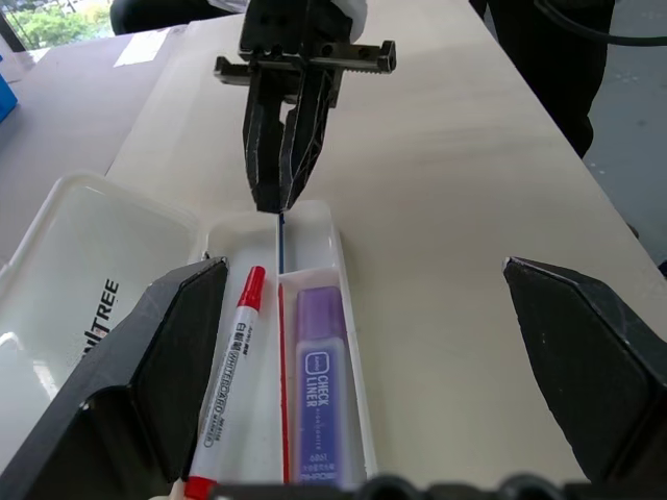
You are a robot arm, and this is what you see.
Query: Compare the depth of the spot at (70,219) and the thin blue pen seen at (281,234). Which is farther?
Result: The thin blue pen seen at (281,234).
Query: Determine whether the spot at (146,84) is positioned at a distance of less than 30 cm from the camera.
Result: No.
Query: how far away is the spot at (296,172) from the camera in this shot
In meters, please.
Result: About 0.217 m.
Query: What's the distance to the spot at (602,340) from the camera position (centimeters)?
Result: About 6.8 cm.
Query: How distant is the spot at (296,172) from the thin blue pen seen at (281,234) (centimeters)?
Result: About 6.8 cm.
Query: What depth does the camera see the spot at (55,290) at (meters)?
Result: About 0.194 m.
